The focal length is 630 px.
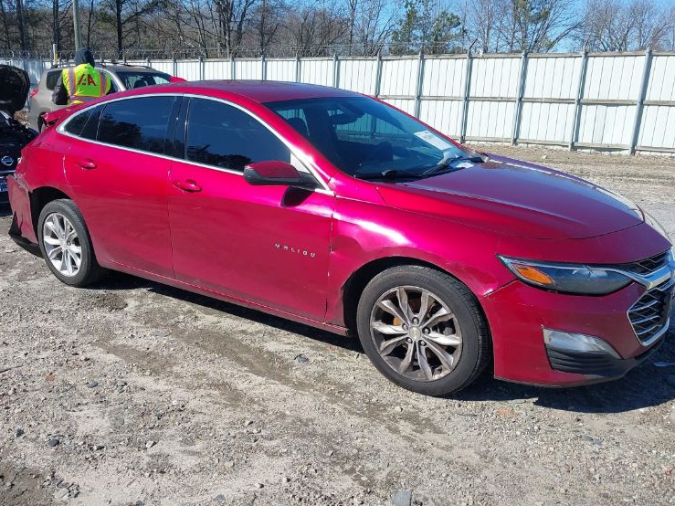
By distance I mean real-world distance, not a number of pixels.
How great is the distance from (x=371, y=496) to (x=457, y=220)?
1433mm

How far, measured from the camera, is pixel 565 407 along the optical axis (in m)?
3.48

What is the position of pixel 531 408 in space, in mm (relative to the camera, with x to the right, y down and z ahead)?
(1063, 854, 3465)

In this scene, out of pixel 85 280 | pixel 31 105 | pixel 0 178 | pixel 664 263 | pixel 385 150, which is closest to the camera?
pixel 664 263

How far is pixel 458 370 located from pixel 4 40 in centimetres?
5716

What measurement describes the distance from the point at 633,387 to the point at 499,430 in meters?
1.01

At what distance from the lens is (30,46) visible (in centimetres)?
5064

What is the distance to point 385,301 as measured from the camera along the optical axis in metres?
3.51

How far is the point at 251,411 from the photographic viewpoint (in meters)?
3.40

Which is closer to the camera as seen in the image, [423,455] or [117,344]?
[423,455]

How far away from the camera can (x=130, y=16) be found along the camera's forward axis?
152 ft

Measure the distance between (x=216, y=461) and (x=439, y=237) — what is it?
156 centimetres

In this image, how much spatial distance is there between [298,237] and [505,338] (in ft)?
4.32

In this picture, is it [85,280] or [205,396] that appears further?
[85,280]

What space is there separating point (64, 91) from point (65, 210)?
5.29m

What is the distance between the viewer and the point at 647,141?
51.6ft

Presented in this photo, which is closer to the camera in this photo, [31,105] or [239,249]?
[239,249]

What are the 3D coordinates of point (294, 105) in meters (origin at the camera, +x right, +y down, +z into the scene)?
(-0.29, -0.98, 4.17)

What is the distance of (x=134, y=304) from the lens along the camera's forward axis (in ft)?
16.1

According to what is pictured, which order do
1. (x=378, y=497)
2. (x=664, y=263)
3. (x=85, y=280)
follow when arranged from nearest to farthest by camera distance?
(x=378, y=497), (x=664, y=263), (x=85, y=280)

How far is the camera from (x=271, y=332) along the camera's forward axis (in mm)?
4425

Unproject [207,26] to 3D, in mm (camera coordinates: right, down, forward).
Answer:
(-9720, -16943, 47001)

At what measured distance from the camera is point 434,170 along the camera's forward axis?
401 cm
